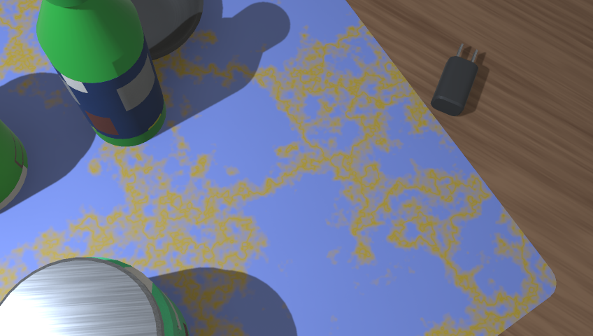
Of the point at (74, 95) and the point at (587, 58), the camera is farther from the point at (587, 58).
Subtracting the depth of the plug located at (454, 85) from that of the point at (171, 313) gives -5.4 inches.
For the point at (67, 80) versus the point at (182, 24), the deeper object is the point at (182, 24).
